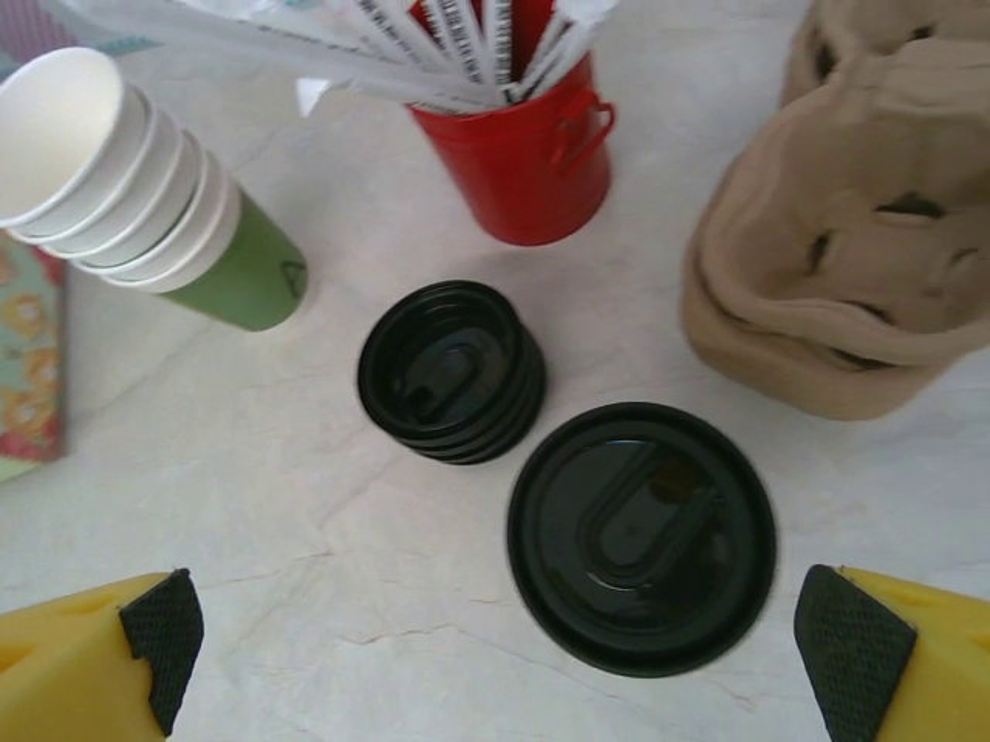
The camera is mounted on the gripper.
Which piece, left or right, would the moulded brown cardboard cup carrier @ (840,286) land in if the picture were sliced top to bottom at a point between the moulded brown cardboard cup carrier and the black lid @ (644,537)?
right
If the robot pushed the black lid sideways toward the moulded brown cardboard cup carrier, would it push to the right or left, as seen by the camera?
right
